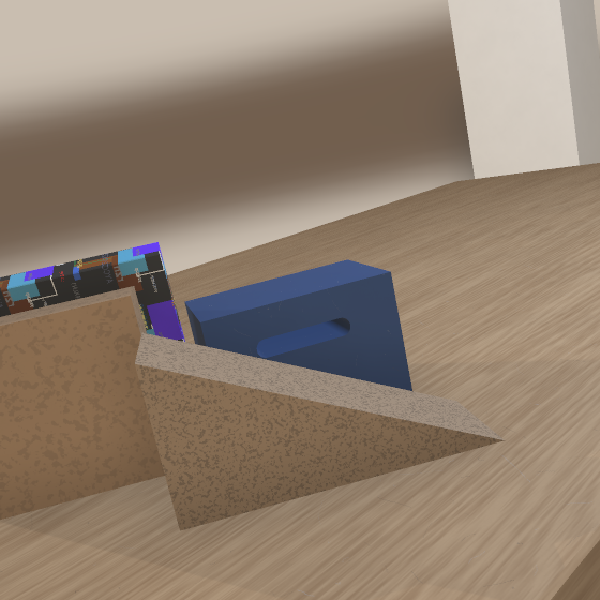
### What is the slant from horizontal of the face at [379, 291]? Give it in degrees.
~90°

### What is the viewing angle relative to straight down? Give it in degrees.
~78°

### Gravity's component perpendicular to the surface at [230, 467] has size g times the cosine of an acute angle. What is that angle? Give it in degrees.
~90°

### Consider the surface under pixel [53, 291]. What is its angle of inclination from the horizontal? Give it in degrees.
~71°

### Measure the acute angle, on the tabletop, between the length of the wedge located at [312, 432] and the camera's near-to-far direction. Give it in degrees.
~83°

